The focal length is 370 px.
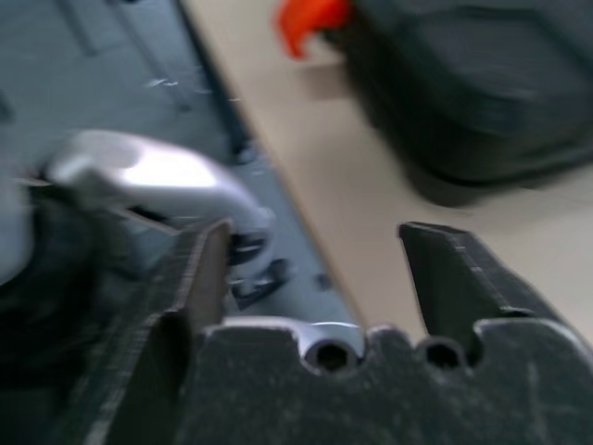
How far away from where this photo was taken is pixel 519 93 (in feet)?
0.559

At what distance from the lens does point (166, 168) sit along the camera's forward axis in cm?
40.7

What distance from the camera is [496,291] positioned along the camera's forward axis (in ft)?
0.215

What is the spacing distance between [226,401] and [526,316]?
5.4cm

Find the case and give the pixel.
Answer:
(482, 83)

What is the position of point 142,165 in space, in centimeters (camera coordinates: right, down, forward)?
(-16.2, -6.2, 38.1)

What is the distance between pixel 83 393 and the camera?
0.198 ft

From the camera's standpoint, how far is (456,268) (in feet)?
0.251

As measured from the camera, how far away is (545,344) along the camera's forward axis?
0.057 meters

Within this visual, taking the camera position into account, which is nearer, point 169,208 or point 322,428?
point 322,428

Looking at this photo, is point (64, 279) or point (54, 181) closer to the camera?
point (64, 279)

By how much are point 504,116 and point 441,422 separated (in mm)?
160

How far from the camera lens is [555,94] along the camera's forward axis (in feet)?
0.570

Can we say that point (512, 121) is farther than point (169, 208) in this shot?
No

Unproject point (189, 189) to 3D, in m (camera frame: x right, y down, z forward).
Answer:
(-0.125, -0.040, 0.426)

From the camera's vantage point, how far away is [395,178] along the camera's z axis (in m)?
0.197

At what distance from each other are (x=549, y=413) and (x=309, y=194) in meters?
0.154

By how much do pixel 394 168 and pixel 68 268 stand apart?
0.220 meters
